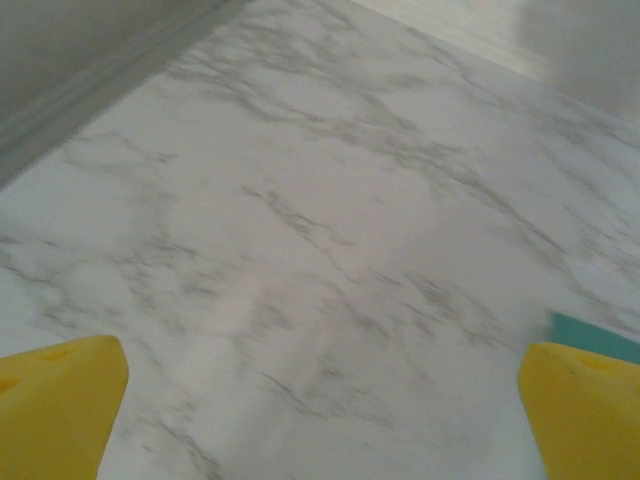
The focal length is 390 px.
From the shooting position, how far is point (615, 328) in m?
0.29

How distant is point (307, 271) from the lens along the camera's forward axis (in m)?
0.28

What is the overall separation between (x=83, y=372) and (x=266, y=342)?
17.3 cm

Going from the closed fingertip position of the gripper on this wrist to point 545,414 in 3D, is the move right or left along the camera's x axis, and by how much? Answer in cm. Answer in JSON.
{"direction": "right", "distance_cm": 4.8}

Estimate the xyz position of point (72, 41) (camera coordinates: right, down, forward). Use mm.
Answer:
(-234, -187, 368)

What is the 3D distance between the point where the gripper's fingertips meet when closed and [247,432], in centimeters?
15.3

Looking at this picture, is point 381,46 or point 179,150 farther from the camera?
point 381,46

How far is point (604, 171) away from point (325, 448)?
0.38 m

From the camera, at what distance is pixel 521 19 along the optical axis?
421 millimetres

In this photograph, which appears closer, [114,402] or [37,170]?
[114,402]

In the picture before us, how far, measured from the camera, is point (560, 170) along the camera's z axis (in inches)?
15.03

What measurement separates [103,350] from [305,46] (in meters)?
0.41

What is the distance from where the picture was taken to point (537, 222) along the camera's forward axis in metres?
0.34

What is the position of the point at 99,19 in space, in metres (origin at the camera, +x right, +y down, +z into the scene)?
(-0.217, -0.217, 0.383)

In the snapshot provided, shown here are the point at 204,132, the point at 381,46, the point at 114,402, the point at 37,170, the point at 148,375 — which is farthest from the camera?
the point at 381,46

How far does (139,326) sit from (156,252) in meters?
0.05

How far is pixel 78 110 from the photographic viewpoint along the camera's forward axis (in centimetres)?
33.6

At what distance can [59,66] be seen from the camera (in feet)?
1.18

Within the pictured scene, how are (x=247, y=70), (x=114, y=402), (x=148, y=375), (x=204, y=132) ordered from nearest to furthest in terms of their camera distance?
1. (x=114, y=402)
2. (x=148, y=375)
3. (x=204, y=132)
4. (x=247, y=70)

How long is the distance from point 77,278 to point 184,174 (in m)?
0.11

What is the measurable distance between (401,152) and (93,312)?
275 millimetres

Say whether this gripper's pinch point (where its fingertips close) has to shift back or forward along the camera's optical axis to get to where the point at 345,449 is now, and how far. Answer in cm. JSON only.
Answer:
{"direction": "forward", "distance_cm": 12.7}

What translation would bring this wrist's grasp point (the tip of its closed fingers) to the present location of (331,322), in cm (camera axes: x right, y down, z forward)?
(0.8, 2.6, 16.6)

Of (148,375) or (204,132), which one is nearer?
(148,375)

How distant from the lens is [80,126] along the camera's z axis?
327 mm

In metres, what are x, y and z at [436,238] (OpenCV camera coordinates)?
(0.094, 0.000, 0.312)

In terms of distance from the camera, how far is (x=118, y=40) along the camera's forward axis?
15.70 inches
